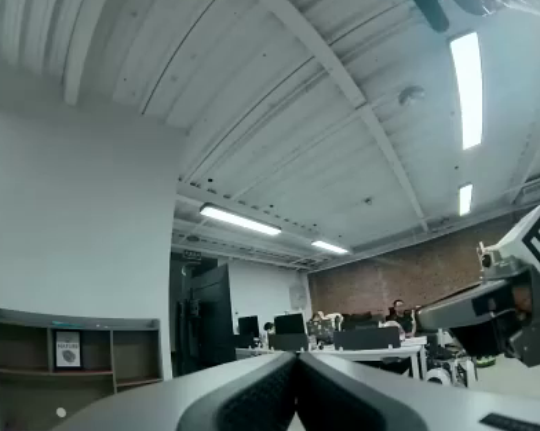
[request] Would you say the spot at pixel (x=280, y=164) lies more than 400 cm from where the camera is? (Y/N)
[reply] N.
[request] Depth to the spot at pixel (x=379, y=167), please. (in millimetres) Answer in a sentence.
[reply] From the lens, the spot at pixel (x=379, y=167) is about 2530 mm away.
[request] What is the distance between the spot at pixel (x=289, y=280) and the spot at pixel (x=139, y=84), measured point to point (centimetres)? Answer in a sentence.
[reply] In the real scene, the spot at pixel (x=289, y=280) and the spot at pixel (x=139, y=84) are separated by 483.0 cm, point to point.
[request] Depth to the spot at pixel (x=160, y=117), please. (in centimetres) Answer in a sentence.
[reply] The camera sees the spot at pixel (x=160, y=117) at a depth of 171.5 cm.
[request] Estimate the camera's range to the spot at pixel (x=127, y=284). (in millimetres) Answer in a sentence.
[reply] From the lens, the spot at pixel (x=127, y=284) is about 1077 mm away.
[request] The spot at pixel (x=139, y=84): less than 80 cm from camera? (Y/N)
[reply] N.
